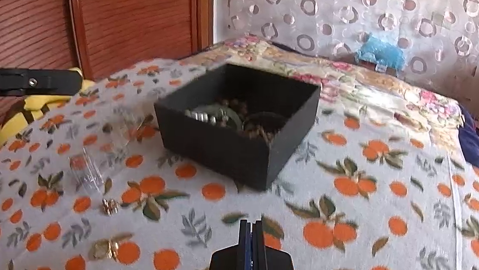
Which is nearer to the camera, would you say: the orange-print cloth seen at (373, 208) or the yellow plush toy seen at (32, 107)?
the orange-print cloth

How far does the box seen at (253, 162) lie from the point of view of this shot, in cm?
roughly 21.3 centimetres

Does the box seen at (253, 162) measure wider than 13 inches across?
no

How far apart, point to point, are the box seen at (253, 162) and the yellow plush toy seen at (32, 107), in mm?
roughly 659 millimetres

